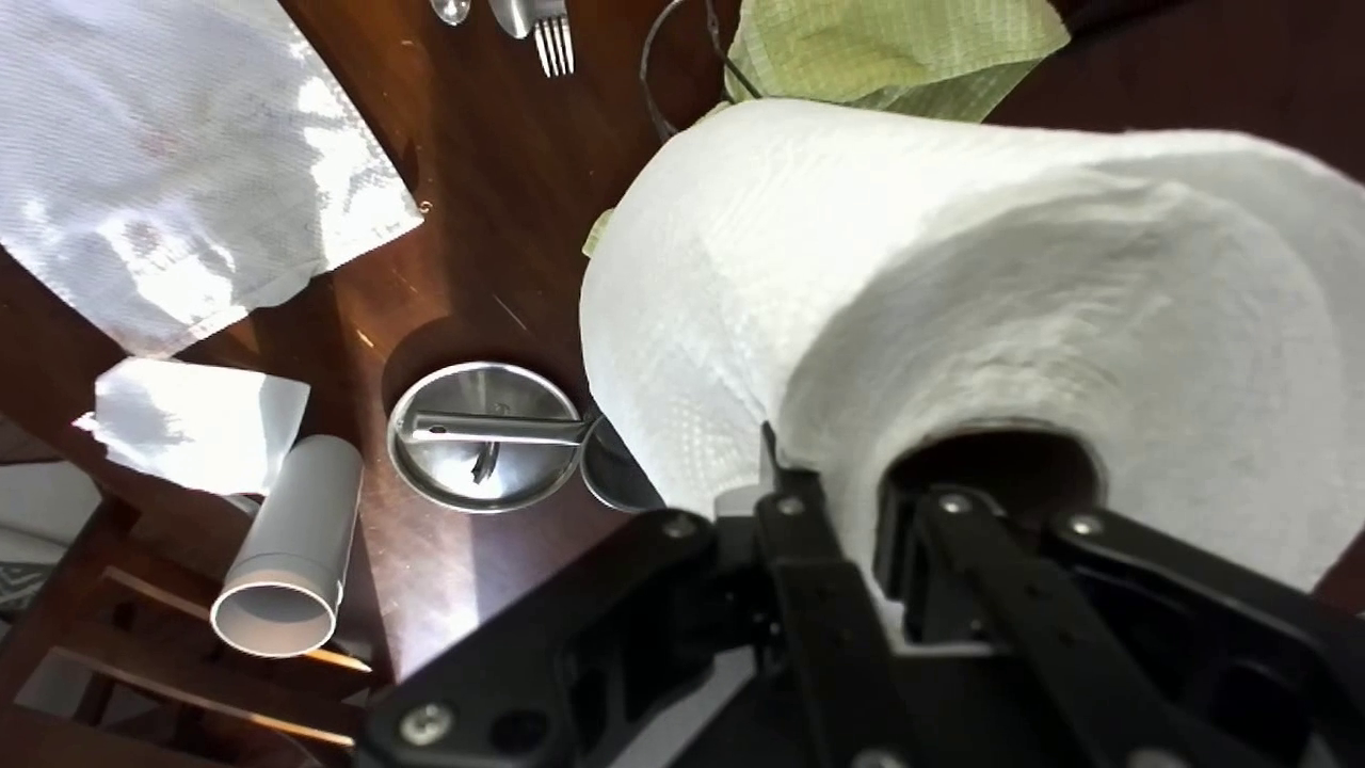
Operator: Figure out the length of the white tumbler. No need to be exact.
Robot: 8 in
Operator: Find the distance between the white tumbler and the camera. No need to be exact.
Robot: 26 in
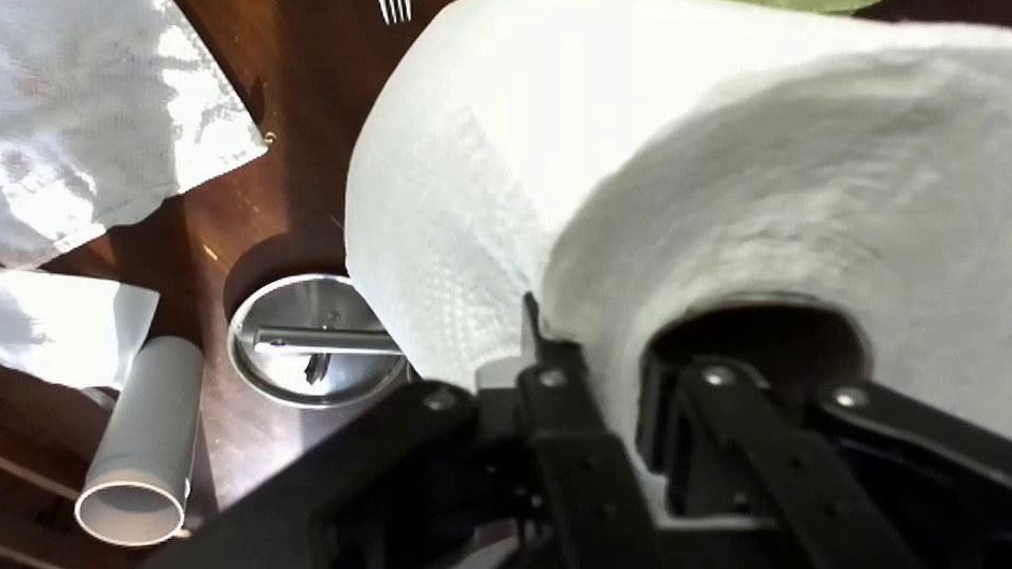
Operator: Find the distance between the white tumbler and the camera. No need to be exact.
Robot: 28 in
